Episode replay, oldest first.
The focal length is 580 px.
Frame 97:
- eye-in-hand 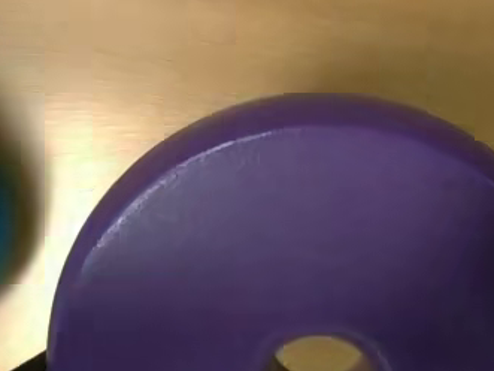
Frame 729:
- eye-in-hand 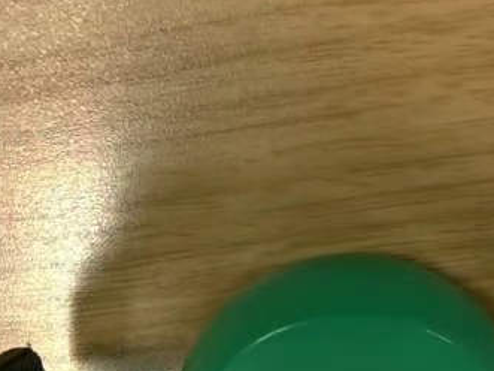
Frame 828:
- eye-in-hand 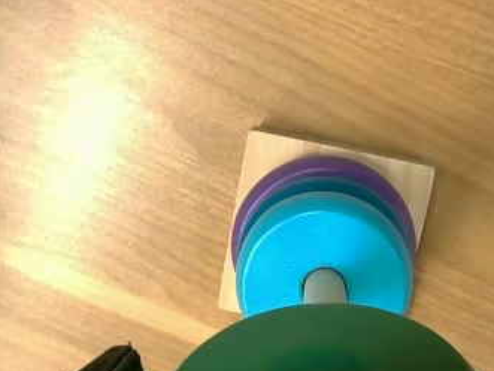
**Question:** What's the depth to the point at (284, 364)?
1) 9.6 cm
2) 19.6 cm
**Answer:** 1

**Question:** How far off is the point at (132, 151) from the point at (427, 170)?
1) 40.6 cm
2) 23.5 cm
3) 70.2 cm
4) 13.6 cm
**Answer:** 4

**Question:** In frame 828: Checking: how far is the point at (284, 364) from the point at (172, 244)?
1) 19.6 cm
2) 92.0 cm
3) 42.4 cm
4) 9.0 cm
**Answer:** 1

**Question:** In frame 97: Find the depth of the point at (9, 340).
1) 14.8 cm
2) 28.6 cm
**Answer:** 1

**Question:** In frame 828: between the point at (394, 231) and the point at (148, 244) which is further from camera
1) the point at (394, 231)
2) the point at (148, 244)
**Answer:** 2

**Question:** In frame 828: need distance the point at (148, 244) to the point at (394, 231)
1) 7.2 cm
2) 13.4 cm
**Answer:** 2

